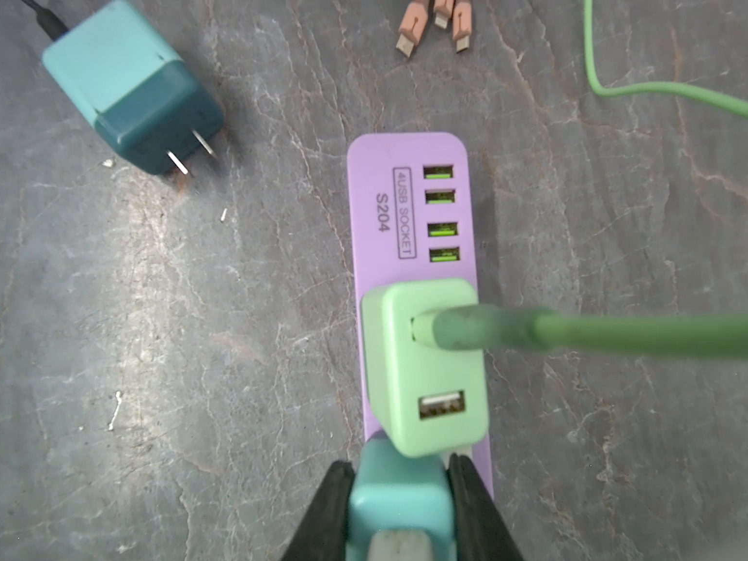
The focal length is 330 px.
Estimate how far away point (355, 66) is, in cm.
15.3
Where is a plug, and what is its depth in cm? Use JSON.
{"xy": [134, 91], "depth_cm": 11.8}
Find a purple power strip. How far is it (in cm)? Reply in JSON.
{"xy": [393, 212], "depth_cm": 12.4}
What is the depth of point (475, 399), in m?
0.079
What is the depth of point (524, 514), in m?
0.160
